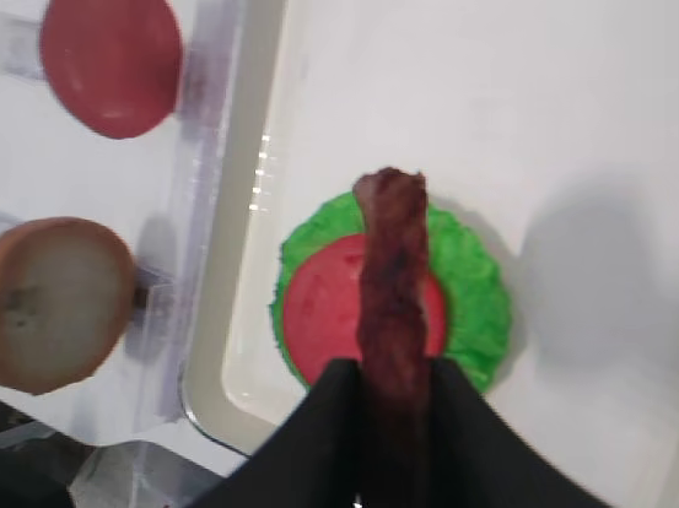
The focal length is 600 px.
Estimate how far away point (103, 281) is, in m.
0.33
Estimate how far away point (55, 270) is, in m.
0.30
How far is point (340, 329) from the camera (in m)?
0.28
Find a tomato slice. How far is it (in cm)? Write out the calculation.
Pixel: (112, 52)
Opposite edges: (44, 69), (181, 69)
Apparent size = 181 - 44 = 137 px
Physical size ≈ 6.2 cm
Depth = focal length × physical size / apparent size = 600 × 6.2 / 137 = 27.2 cm
